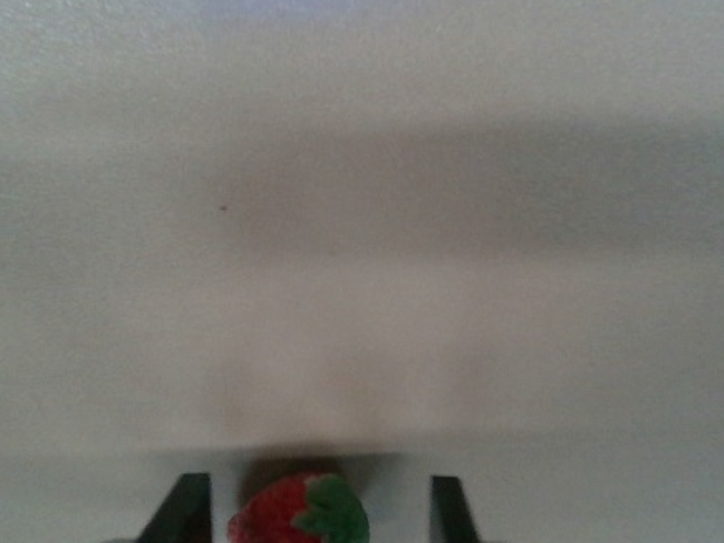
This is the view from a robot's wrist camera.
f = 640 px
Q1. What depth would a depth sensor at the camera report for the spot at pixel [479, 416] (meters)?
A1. 0.16 m

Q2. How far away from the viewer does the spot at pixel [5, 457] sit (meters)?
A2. 0.16 m

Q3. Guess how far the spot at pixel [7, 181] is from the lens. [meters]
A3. 0.14 m

